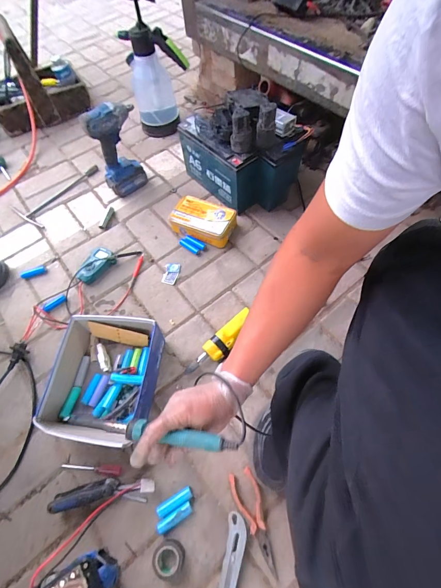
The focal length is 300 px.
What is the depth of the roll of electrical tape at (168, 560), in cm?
49.2
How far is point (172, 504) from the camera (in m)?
0.532
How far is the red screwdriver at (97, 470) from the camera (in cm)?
57.8
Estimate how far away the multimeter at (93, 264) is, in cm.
80.2
